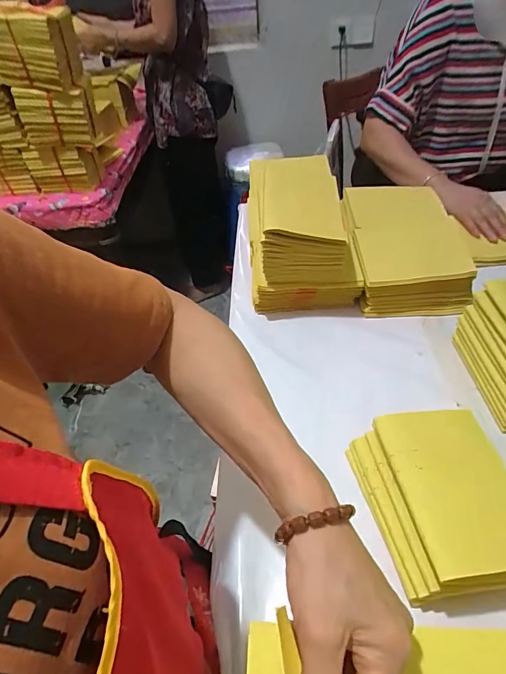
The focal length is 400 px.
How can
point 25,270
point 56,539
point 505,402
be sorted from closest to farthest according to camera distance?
point 56,539 < point 25,270 < point 505,402

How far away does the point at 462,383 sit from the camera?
56.3 centimetres

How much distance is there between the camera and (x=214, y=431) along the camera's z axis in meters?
0.289

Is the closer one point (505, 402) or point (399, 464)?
point (399, 464)

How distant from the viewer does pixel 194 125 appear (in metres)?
1.512

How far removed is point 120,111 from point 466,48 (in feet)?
3.844

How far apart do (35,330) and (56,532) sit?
4.09 inches

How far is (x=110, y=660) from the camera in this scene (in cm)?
15.0

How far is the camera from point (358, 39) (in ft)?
5.667

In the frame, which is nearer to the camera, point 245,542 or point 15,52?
point 245,542

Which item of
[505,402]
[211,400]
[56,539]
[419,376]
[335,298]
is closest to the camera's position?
[56,539]

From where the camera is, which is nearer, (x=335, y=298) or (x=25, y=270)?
(x=25, y=270)

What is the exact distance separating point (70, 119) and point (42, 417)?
1.109 m

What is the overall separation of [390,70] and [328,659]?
1060mm

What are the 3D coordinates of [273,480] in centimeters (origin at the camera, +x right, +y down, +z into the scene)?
(1.3, 9.1, 25.3)

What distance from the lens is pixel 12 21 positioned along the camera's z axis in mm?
881

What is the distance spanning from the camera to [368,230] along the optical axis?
29.60 inches

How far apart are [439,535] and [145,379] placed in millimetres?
1577

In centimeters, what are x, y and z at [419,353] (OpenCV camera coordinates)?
(24.7, 2.4, 59.1)

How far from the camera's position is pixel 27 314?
206 millimetres

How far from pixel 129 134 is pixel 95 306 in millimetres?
1558

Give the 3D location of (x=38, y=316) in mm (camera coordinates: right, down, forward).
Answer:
(-114, -11, 212)

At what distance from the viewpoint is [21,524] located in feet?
0.498
